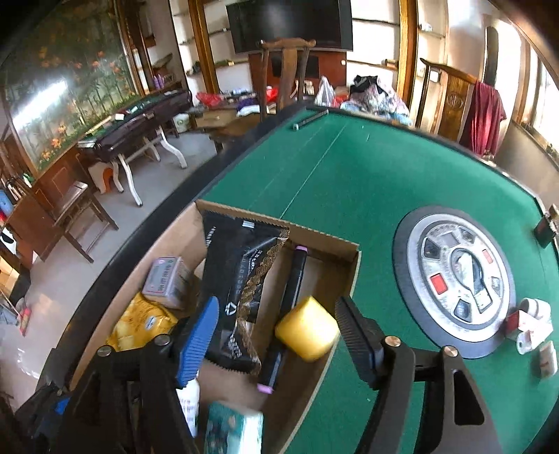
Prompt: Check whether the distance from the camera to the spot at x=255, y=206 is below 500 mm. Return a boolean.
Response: True

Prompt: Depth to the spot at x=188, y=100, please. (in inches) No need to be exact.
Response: 52

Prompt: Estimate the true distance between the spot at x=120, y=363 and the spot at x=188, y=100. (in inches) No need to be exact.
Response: 73

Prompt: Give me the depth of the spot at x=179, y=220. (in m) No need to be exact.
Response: 0.23

